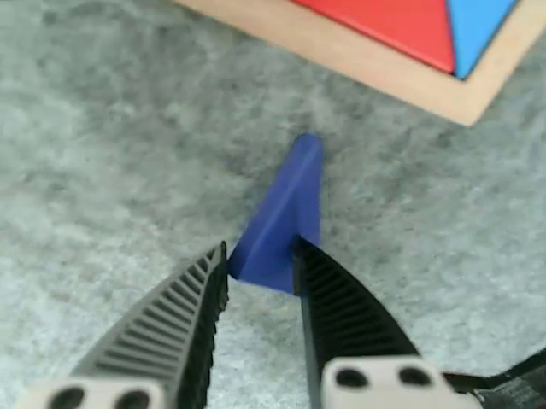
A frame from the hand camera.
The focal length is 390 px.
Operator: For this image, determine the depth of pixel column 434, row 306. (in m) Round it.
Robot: Approx. 0.16m.
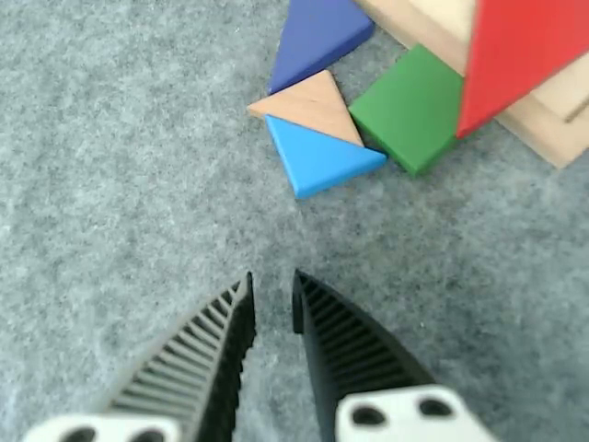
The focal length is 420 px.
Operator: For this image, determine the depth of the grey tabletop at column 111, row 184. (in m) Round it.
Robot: Approx. 0.17m.
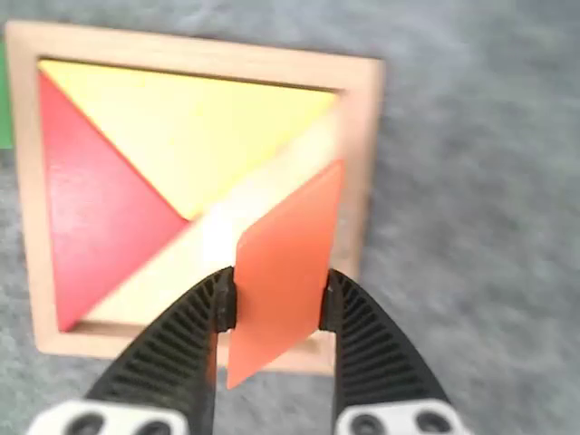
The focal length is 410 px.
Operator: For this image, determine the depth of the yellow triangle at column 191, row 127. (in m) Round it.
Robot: Approx. 0.15m.
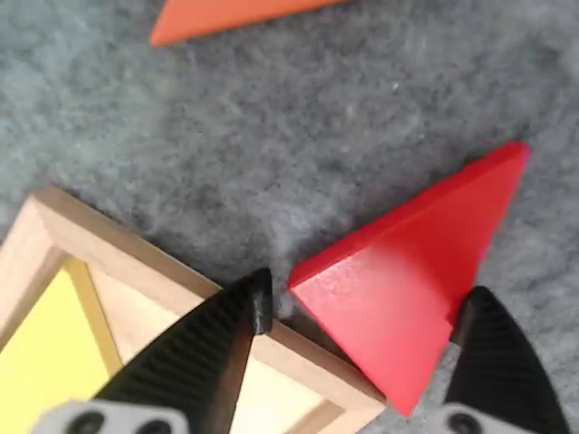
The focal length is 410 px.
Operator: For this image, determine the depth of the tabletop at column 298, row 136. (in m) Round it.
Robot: Approx. 0.11m.
